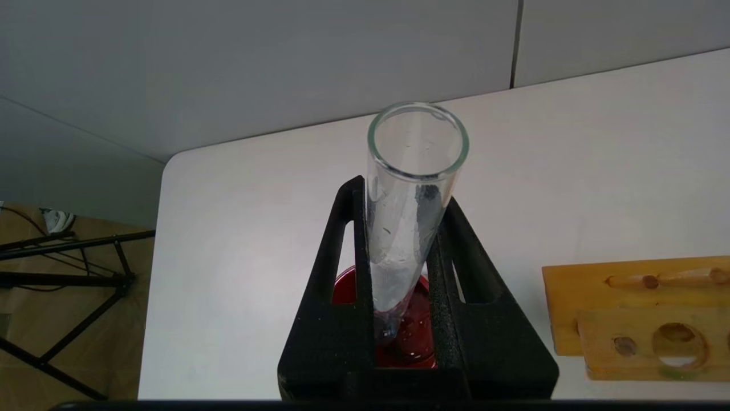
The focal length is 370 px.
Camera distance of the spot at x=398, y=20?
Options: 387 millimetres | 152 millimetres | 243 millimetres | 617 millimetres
243 millimetres

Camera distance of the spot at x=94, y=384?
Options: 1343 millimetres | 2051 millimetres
1343 millimetres

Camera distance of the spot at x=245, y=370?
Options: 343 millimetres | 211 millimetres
343 millimetres

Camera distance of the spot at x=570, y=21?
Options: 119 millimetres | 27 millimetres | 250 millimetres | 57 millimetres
250 millimetres

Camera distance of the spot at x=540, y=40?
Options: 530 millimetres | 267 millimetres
267 millimetres

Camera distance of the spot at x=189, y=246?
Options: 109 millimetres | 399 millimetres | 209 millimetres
399 millimetres

